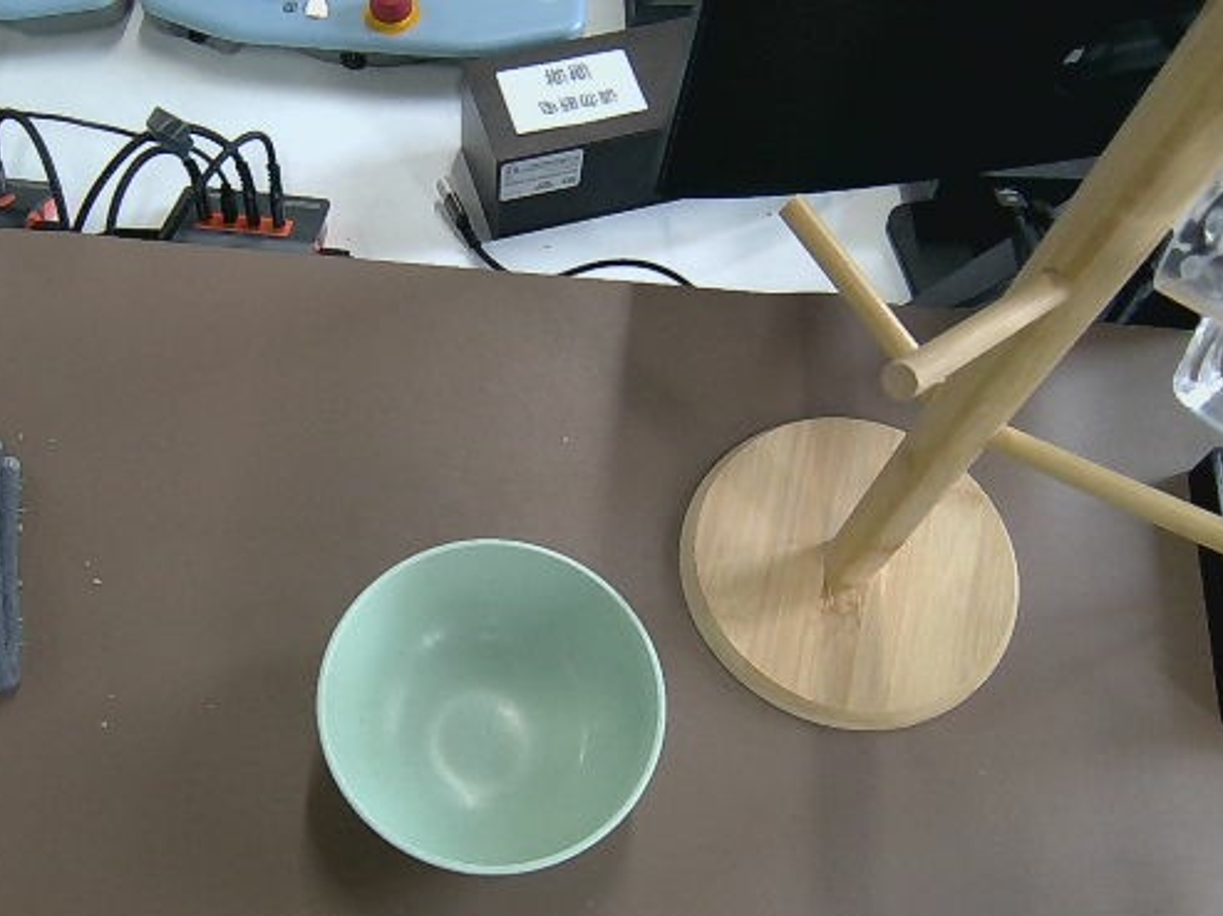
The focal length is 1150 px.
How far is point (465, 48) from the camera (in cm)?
73.9
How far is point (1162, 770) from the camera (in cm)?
48.9
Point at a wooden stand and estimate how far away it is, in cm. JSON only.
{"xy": [847, 559], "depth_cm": 48.9}
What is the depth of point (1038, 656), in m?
0.508
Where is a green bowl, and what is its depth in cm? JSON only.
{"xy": [489, 696], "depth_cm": 48.7}
